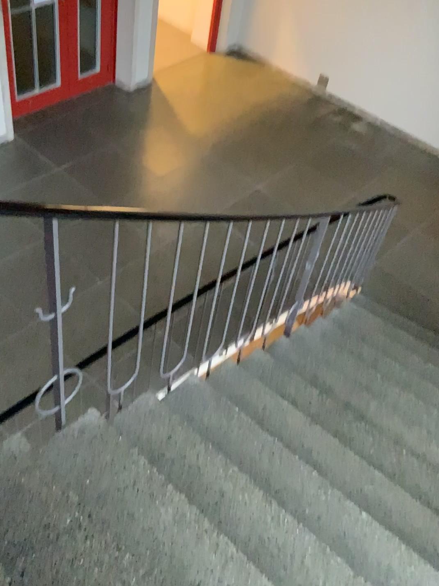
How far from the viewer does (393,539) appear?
98.0 inches

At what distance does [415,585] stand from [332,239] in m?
2.02

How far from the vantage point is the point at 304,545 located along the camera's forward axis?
2.23 m

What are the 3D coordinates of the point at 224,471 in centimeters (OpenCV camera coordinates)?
(2, 65, 241)

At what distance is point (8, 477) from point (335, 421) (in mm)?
1713

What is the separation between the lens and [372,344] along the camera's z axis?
4252 mm

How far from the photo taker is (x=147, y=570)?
1842 millimetres

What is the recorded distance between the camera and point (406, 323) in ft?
16.4

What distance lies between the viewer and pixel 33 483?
74.2 inches

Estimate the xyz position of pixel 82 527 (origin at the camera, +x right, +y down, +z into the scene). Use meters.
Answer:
(-0.39, 0.66, 1.84)

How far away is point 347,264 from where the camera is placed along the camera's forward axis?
4.21m

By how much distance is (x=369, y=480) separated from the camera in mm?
2789

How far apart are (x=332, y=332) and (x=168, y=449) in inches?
79.0

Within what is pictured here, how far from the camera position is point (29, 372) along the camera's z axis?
4.45 metres

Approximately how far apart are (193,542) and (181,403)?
76 cm

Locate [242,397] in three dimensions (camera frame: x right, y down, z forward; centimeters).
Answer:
(10, 47, 294)
